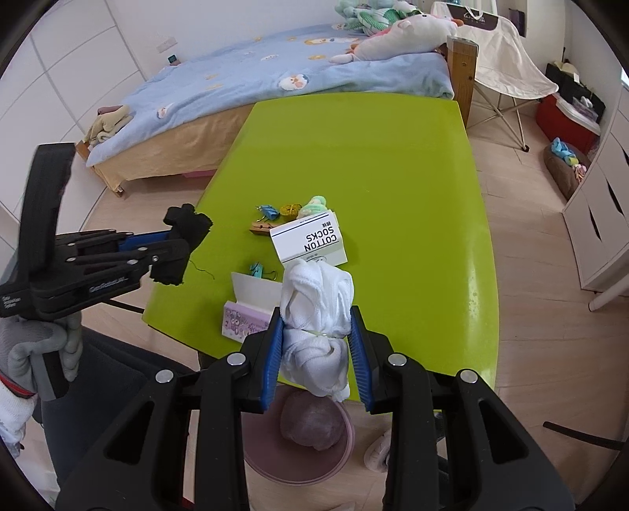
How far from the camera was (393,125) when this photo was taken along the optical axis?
1.255 ft

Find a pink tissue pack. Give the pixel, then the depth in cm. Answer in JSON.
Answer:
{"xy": [246, 322], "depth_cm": 23.6}

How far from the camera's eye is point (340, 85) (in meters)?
0.481

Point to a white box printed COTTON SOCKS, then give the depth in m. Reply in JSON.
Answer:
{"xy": [311, 242], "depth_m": 0.235}

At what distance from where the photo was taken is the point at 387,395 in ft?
0.211

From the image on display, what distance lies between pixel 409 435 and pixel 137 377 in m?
0.367

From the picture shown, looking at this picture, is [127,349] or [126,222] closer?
[127,349]

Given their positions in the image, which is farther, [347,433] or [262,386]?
[347,433]

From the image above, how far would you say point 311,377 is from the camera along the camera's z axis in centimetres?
9.3

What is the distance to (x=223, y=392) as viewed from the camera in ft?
0.198

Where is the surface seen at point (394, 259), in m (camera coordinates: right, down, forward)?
(0.089, 0.005, 0.259)

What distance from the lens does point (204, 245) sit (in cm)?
32.3

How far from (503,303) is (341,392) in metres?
0.687

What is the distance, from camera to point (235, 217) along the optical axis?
0.336 m

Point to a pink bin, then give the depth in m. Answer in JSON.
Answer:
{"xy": [299, 436], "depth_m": 0.453}

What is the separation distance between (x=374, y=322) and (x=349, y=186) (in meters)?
0.188

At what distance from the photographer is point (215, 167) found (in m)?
0.839

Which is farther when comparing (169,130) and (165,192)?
(165,192)

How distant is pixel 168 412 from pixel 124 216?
1585 mm

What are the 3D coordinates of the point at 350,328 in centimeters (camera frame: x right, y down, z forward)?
(1.7, 3.3, 10.6)
